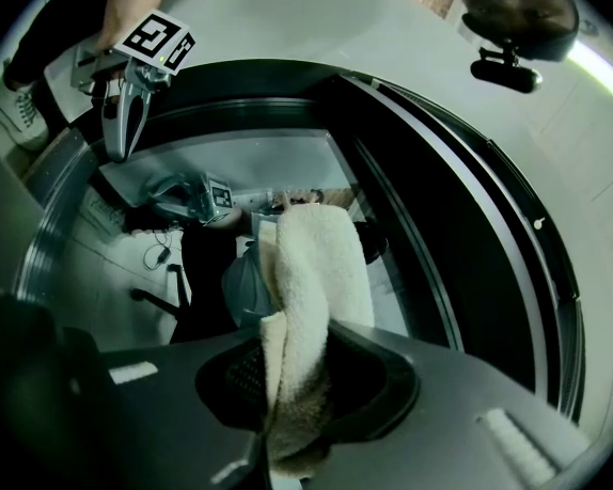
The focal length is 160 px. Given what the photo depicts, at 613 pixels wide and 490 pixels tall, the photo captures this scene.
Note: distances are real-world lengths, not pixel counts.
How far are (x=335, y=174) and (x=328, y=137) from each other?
23.1 centimetres

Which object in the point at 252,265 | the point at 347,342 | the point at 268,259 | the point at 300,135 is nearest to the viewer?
the point at 347,342

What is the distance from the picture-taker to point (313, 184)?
0.668 metres

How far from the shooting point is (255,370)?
0.237ft

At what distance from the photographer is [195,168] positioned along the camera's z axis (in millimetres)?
445

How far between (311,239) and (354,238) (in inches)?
1.17

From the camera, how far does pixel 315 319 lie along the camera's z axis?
3.50 inches

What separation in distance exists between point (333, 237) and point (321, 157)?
1.709 ft

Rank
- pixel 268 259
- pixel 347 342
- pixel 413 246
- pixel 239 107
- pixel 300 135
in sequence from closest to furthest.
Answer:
pixel 347 342, pixel 268 259, pixel 413 246, pixel 239 107, pixel 300 135

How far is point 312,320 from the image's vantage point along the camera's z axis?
8.8 cm

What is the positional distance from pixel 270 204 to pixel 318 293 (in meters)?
1.927

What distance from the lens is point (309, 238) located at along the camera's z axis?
4.06 inches

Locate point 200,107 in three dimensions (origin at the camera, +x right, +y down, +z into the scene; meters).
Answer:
(-0.252, -0.319, 0.267)

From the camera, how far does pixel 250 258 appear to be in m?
0.613

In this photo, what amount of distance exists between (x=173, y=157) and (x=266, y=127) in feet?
0.996

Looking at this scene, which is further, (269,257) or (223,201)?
(223,201)

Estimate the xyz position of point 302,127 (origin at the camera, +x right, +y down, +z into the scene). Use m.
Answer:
(-0.012, -0.332, 0.395)

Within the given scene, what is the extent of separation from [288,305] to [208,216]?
0.331m

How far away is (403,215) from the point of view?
202mm

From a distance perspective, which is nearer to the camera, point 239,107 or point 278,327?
point 278,327

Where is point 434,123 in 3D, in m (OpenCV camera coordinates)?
(0.208, -0.198, 0.181)

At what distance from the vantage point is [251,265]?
596 mm

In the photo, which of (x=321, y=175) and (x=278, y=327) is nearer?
(x=278, y=327)
